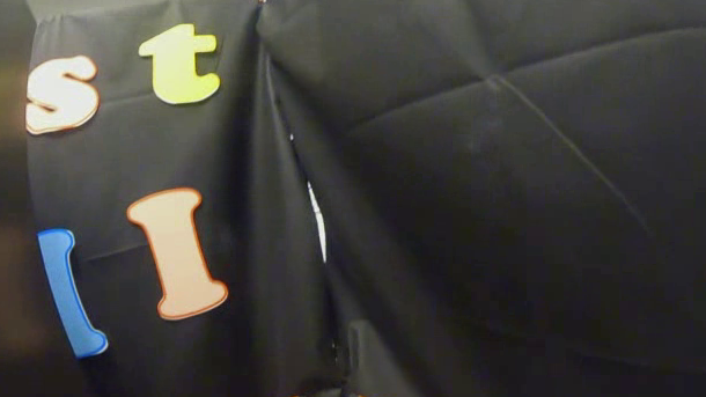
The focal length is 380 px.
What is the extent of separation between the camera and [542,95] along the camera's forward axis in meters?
0.361

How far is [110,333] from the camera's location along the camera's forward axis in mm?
614

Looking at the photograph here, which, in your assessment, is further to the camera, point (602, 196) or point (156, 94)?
point (156, 94)

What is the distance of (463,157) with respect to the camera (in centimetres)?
47.5

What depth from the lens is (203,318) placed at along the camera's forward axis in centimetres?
74.5

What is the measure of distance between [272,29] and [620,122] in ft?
2.850

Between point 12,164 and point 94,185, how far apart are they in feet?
0.992

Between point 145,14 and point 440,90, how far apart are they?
2.722ft

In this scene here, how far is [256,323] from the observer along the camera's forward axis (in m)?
0.819

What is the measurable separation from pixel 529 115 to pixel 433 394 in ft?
1.986

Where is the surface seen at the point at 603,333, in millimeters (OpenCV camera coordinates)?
(301, 166, 339)

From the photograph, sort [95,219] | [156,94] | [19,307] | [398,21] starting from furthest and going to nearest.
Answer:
[156,94] > [95,219] > [398,21] > [19,307]

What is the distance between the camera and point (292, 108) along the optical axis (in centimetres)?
86.1

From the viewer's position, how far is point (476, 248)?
0.493 m

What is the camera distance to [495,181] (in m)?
0.440

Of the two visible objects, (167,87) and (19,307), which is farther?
(167,87)

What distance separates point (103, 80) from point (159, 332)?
0.681 metres

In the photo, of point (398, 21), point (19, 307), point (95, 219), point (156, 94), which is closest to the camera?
point (19, 307)

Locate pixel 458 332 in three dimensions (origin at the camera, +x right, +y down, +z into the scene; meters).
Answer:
(0.179, 0.245, 0.558)

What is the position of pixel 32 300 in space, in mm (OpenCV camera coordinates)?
(-440, 142, 353)

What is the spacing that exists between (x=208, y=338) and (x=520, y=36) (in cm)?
86.2

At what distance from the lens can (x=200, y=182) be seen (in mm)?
798
